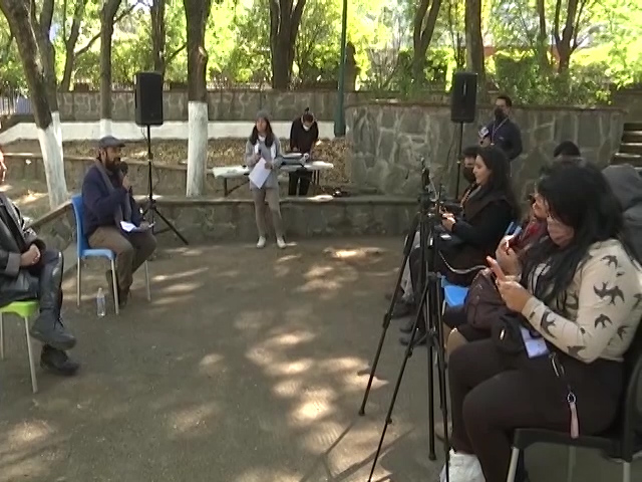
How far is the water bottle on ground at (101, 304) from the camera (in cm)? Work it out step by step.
Endpoints: (100, 287), (101, 317)
Real span ≈ 21.1 cm
Span in the image = √((101 - 100)² + (317 - 287)²) = 30 px
Focal length ≈ 750 px
Distance from the camera = focal length · real span / span in the image = 750 · 21.1 / 30 = 527.5 cm
